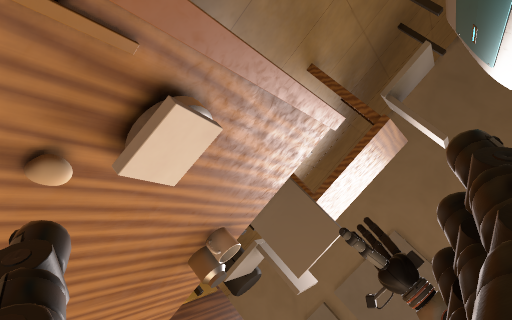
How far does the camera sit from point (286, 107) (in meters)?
1.022

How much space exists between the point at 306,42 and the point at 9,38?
2.060 m

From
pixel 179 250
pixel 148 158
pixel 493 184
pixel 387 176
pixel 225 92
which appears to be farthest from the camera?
pixel 387 176

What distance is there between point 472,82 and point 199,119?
14.556ft

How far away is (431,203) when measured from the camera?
4.273 m

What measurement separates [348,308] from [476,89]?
298.2 centimetres

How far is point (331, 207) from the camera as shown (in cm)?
281.1

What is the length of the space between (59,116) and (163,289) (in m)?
0.938

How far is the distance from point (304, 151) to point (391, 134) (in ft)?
4.600

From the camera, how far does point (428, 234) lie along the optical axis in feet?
13.965

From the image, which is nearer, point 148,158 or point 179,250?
point 148,158

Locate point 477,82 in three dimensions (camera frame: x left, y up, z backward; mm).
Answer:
(-2510, 878, -4170)

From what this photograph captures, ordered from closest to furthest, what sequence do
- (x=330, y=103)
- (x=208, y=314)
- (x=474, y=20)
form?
(x=474, y=20)
(x=208, y=314)
(x=330, y=103)

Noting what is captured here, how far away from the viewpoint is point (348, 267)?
183.16 inches

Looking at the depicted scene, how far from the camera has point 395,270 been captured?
698 mm

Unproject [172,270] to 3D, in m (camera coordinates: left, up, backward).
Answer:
(0.288, -0.381, -1.267)

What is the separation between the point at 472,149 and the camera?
0.357 feet

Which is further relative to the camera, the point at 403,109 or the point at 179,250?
the point at 403,109

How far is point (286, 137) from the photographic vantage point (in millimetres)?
1154

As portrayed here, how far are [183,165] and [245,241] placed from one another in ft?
11.862

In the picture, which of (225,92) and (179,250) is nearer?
(225,92)

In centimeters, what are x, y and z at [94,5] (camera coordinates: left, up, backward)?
(21.2, 20.3, -48.4)

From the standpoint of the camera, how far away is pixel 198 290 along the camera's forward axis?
2.870m
